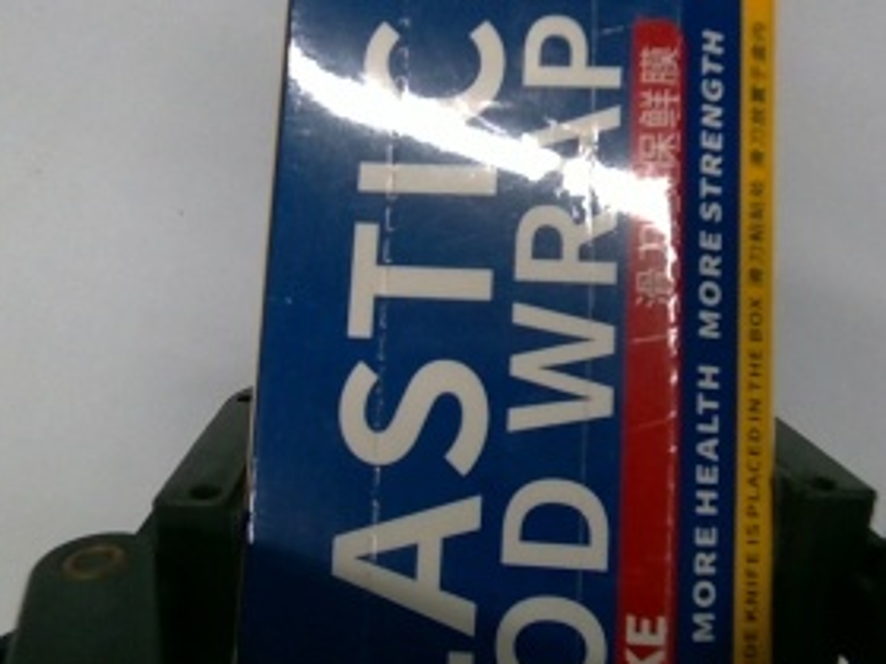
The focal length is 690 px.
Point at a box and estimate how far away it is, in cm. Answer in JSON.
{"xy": [504, 589], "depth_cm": 5.5}
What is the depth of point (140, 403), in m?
0.121
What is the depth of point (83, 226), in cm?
12.3
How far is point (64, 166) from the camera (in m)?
0.124
